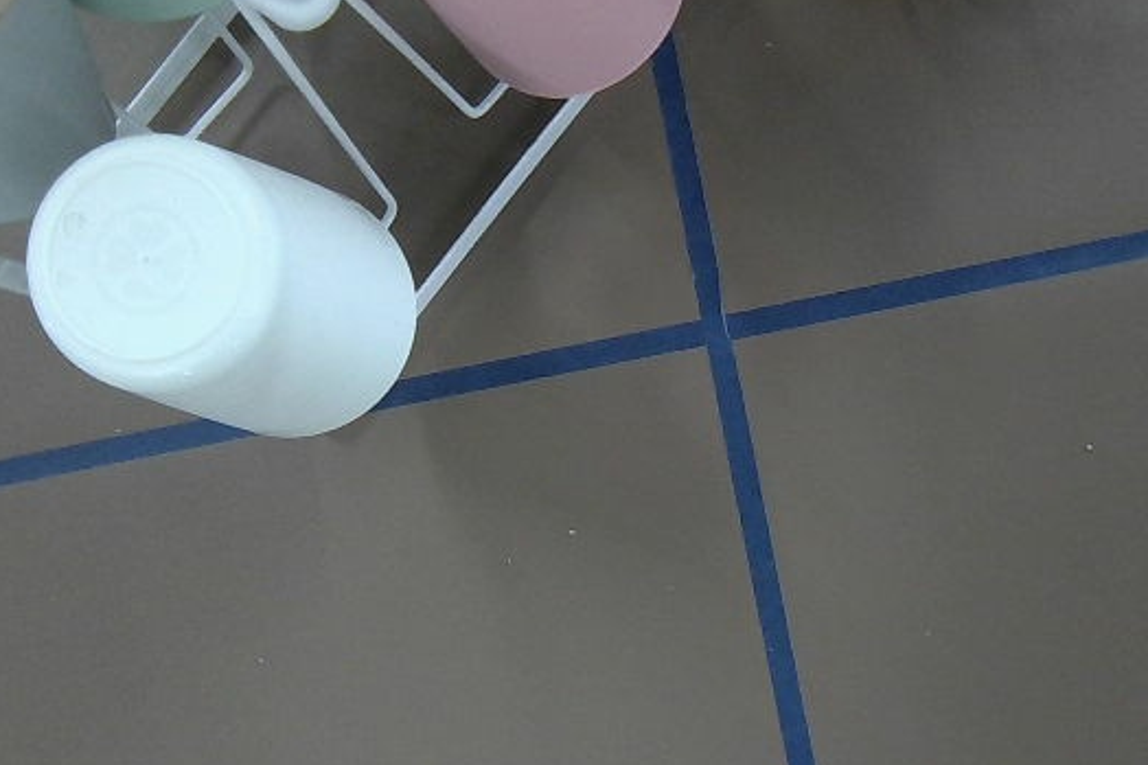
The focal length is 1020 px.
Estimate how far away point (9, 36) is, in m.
0.259
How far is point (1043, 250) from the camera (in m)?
0.375
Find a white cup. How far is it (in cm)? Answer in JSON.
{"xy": [207, 279], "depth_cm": 22.1}
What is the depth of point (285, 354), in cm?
23.9
